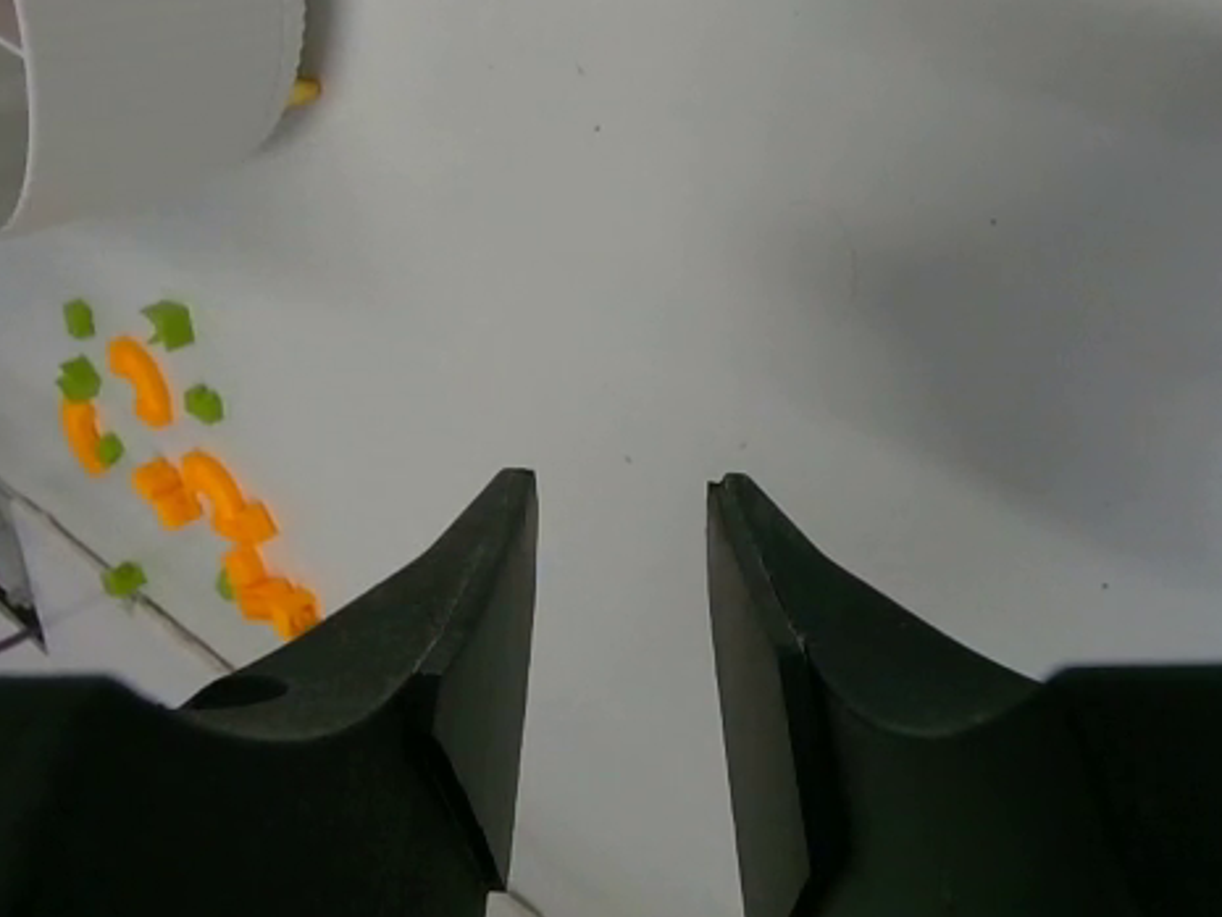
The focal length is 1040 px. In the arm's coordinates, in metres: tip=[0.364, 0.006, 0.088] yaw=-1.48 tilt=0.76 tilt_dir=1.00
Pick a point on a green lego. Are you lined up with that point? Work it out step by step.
Green lego: at (174, 324)
Where the gripper would land if lowered vertically: (913, 286)
Gap right in the picture ≈ -0.300 m
Gap up in the picture ≈ -0.079 m
Picture right, in the arm's axes = (cos(yaw), sin(yaw)) = (cos(-1.48), sin(-1.48)) = (0.091, -0.996)
Picture up, in the arm's axes = (-sin(yaw), cos(yaw)) = (0.996, 0.091)
Move = gap right × picture right + gap up × picture up = -0.300 × (0.091, -0.996) + (-0.079) × (0.996, 0.091) = (-0.106, 0.292) m
New position = tip + move = (0.364, 0.006) + (-0.106, 0.292) = (0.258, 0.298) m
Length of the move = √((-0.106)² + 0.292²) = 0.311 m
Lined up (within 0.02 m)? 0.311 ≥ 0.02, so no
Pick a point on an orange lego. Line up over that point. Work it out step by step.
Orange lego: at (132, 363)
Where the gripper would land if lowered vertically: (913, 286)
Gap right in the picture ≈ -0.342 m
Gap up in the picture ≈ -0.107 m
Picture right, in the arm's axes = (cos(yaw), sin(yaw)) = (cos(-1.48), sin(-1.48)) = (0.091, -0.996)
Picture up, in the arm's axes = (-sin(yaw), cos(yaw)) = (0.996, 0.091)
Move = gap right × picture right + gap up × picture up = -0.342 × (0.091, -0.996) + (-0.107) × (0.996, 0.091) = (-0.138, 0.331) m
New position = tip + move = (0.364, 0.006) + (-0.138, 0.331) = (0.226, 0.337) m
Length of the move = √((-0.138)² + 0.331²) = 0.359 m
Lined up before the move (within 0.02 m)? 0.359 ≥ 0.02, so no
